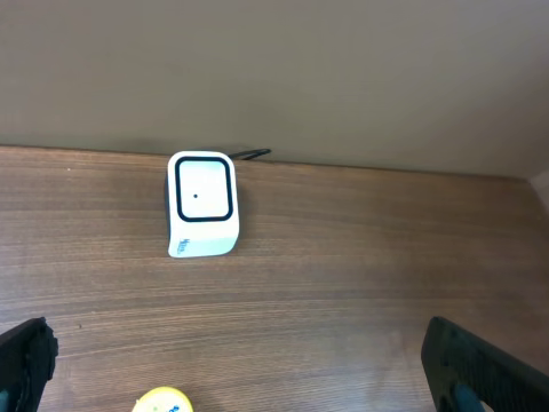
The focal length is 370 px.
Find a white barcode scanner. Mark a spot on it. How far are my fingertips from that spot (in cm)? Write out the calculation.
Where the fingertips would meet: pixel (234, 338), depth ~ 9.5 cm
White barcode scanner: pixel (200, 195), depth ~ 47.4 cm
Forward = object depth - fingertip depth = 47.4 - 9.5 = 37.9 cm
Right of the fingertips ~ -4.7 cm
Down from the fingertips ~ -4.9 cm
Distance = sqrt(forward**2 + right**2 + down**2) = sqrt(37.9**2 + (-4.7)**2 + (-4.9)**2) = 38.5 cm
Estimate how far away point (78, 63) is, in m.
0.43
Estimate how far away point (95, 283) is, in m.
0.46
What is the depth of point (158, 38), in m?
0.42
